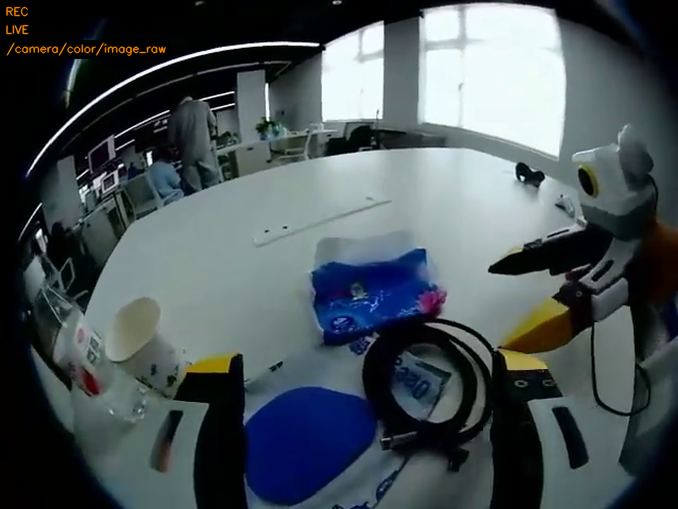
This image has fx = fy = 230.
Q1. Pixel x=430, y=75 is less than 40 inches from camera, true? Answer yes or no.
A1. No.

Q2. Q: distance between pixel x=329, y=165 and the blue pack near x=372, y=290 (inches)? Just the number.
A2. 27.4

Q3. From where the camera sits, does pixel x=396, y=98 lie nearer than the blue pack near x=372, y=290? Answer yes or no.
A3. No.

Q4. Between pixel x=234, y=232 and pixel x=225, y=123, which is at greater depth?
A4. pixel x=225, y=123

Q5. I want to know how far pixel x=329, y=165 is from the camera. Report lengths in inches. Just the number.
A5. 30.9

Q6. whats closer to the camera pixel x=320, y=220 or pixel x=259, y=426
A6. pixel x=259, y=426

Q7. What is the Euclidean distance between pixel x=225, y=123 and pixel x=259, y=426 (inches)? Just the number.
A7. 246.8

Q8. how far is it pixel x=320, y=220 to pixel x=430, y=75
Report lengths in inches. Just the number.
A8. 110.0

